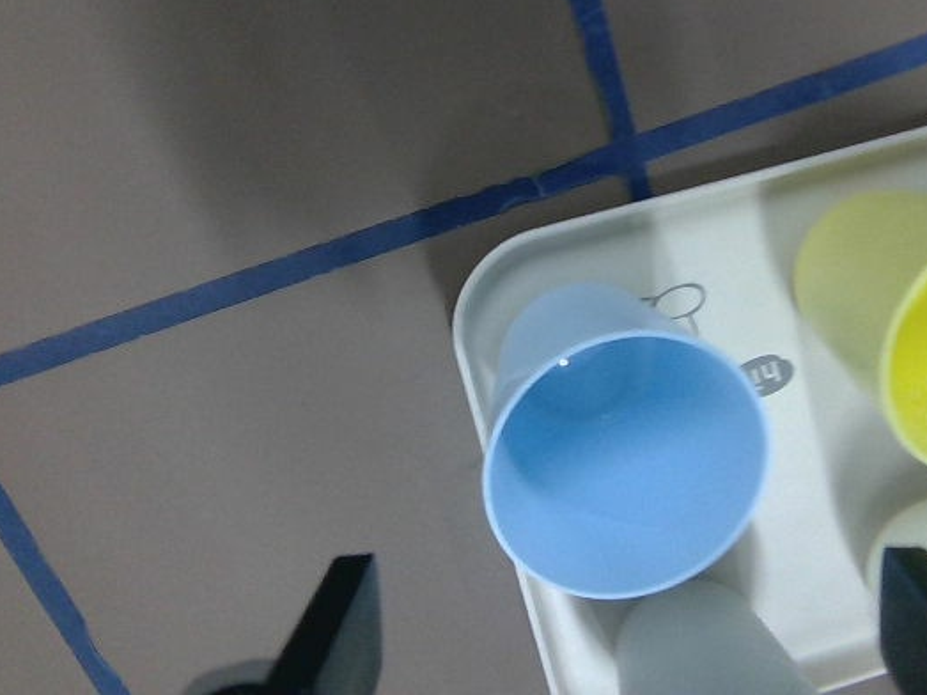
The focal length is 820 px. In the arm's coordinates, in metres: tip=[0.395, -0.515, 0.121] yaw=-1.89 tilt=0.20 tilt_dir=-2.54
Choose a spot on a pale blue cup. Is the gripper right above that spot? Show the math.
Pale blue cup: pixel (630, 447)
Going straight down, the gripper lands at: (541, 355)
Offset right in the image ≈ 0.023 m
Offset up in the image ≈ -0.022 m
Image right, in the arm's axes = (cos(yaw), sin(yaw)) = (cos(-1.89), sin(-1.89)) = (-0.314, -0.949)
Image up, in the arm's axes = (-sin(yaw), cos(yaw)) = (0.949, -0.314)
Move = offset right × image right + offset up × image up = 0.023 × (-0.314, -0.949) + (-0.022) × (0.949, -0.314) = (-0.028, -0.015) m
New position = tip + move = (0.395, -0.515) + (-0.028, -0.015) = (0.367, -0.530) m
Distance to move = √((-0.028)² + (-0.015)²) = 0.032 m
Lined up (within 0.02 m)? 0.032 ≥ 0.02, so no
